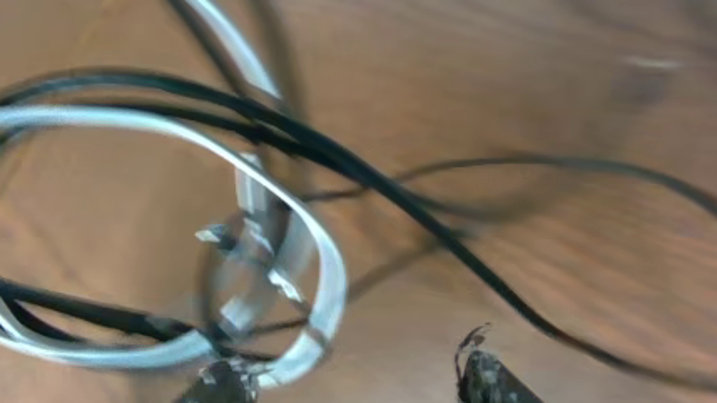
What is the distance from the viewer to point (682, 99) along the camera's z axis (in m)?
0.350

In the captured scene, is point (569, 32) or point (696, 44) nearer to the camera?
point (696, 44)

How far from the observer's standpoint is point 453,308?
0.378 meters

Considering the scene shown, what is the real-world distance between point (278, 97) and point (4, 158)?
0.595 m

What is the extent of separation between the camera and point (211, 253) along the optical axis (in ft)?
1.730

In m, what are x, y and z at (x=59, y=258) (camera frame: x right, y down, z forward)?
(-0.383, 0.073, 0.674)

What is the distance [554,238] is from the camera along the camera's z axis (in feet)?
1.182

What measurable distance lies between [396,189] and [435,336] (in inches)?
4.81

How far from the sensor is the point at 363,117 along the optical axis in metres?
0.485

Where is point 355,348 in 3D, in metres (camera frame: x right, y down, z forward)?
(-0.003, 0.111, 0.406)

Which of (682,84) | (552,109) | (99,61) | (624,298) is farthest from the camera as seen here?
(99,61)

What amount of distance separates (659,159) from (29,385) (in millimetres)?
680

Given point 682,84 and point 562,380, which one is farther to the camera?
point 682,84

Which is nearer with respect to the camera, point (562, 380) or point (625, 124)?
point (562, 380)

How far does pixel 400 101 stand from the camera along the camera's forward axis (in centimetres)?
47.0

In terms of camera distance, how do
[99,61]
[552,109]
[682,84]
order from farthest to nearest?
[99,61] > [552,109] > [682,84]

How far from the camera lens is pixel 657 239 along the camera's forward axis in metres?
0.328

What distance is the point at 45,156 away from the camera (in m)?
0.795

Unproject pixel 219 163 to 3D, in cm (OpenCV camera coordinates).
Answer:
(-14.7, -4.0, 56.9)

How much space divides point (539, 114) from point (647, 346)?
17.3 cm

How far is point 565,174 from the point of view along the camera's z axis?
1.218 feet

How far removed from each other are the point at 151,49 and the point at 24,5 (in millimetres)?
236

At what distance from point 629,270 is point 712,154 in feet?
0.277
